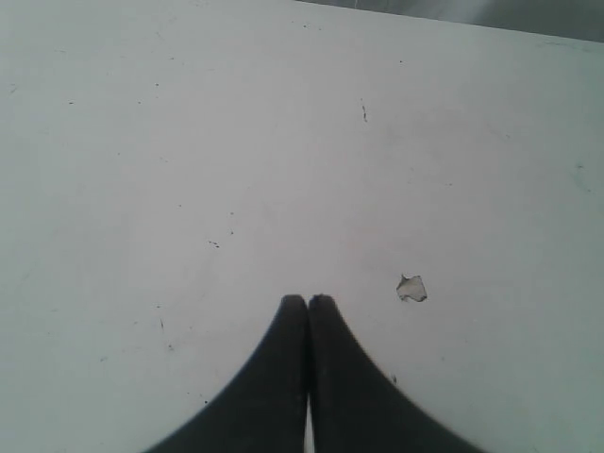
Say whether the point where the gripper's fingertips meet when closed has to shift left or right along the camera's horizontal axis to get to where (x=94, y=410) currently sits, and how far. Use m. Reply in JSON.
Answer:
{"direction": "left", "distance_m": 0.102}

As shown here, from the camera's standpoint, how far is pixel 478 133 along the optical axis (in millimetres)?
439

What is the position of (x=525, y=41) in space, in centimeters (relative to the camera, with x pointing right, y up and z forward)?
(27.9, 20.3, 58.2)

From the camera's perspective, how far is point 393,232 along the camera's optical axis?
1.120 feet

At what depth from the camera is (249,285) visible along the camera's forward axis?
0.292m

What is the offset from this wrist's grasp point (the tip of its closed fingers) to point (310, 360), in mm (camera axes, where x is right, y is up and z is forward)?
(0, 2, -29)

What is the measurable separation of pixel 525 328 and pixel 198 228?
0.223 metres

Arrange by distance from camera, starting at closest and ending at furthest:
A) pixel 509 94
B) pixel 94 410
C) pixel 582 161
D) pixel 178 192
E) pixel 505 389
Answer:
1. pixel 94 410
2. pixel 505 389
3. pixel 178 192
4. pixel 582 161
5. pixel 509 94

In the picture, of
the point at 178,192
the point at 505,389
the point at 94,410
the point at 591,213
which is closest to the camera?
the point at 94,410

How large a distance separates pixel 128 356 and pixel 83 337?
2.8cm

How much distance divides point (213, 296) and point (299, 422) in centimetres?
22.3

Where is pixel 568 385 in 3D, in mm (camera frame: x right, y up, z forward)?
(156, -105, 273)

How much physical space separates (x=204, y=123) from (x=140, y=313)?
7.40 inches

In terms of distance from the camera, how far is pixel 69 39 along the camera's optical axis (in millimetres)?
463

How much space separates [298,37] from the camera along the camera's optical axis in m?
0.525

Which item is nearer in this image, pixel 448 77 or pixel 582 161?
pixel 582 161

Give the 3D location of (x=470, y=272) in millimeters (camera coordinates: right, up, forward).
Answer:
(118, -47, 325)

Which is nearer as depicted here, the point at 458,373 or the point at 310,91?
the point at 458,373

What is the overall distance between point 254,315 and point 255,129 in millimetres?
182

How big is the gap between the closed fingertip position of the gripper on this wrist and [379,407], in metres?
0.051

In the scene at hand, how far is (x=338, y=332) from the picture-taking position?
0.313 feet

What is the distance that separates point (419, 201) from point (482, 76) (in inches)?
8.82

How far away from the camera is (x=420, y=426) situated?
0.214 feet

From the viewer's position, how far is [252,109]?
424 millimetres

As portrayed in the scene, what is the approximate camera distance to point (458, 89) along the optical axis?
487mm

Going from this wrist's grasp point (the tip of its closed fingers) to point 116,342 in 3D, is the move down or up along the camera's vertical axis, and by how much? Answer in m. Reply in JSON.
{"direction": "down", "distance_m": 0.042}

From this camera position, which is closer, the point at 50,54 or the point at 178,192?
the point at 178,192
